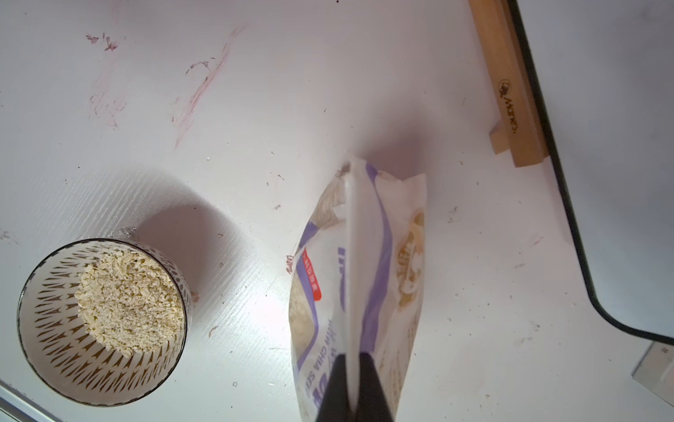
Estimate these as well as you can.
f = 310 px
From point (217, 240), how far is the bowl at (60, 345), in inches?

5.1 in

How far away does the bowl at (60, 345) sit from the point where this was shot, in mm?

243 mm

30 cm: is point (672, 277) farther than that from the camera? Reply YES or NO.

NO

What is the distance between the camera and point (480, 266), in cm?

28.1 cm

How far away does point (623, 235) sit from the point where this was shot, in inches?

7.8 in

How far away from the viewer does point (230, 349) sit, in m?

0.289 m

